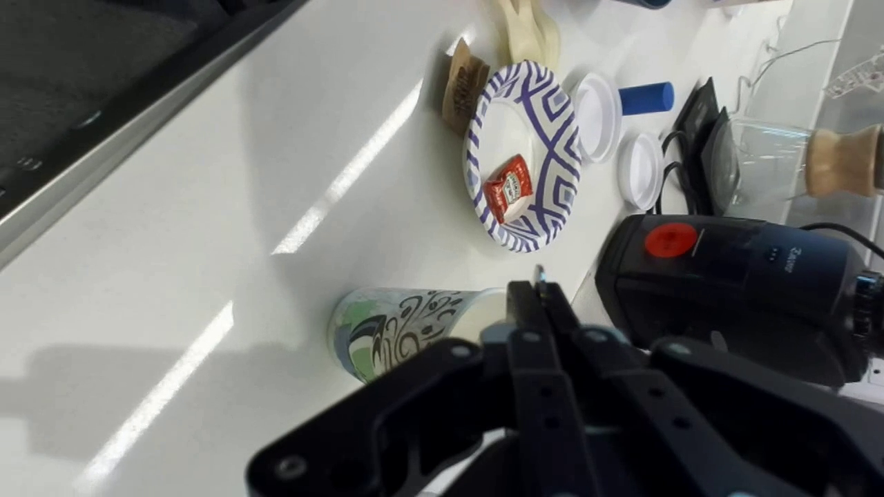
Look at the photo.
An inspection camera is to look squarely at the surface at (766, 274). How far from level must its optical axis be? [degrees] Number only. 14
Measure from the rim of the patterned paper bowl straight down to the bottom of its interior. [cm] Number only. 3.6
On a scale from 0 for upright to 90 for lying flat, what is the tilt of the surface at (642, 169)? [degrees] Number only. 88
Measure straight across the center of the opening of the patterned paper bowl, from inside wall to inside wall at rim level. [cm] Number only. 13.7
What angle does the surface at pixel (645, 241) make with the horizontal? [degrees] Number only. 86
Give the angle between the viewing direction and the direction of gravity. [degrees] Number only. 44
